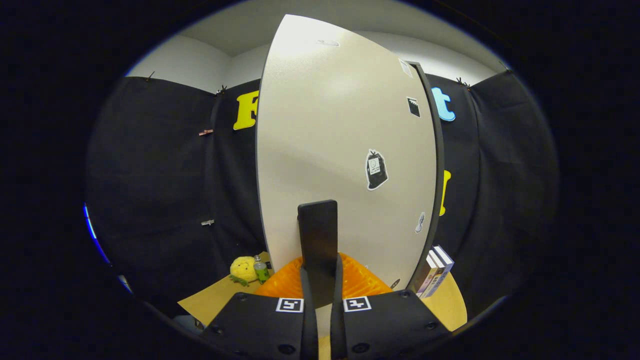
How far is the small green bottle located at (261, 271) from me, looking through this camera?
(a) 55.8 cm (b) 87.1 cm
a
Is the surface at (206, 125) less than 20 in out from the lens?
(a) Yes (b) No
b
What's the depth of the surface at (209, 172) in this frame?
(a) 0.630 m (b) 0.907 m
b
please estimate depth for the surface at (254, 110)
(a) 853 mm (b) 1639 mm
a
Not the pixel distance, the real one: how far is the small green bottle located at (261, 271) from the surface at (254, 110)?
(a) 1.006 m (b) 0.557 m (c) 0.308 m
a
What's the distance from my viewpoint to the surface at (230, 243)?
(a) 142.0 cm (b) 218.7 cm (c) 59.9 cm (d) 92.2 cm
d
